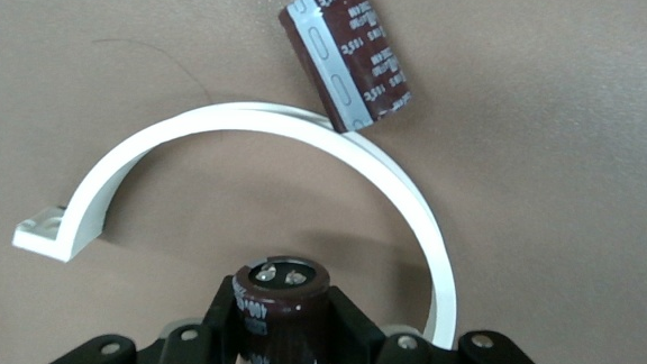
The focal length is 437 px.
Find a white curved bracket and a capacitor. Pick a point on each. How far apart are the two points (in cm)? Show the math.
White curved bracket: pixel (285, 119), depth ≈ 15.0 cm
Capacitor: pixel (282, 327), depth ≈ 12.4 cm
Difference in the image plane ≈ 6.1 cm
Depth difference = 15.0 - 12.4 = 2.6 cm
Straight-line distance = √(difference in the image plane² + depth difference²) = √(6.1² + 2.6²) = 6.6 cm
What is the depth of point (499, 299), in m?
0.182
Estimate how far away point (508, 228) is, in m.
0.174
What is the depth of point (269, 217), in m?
0.186
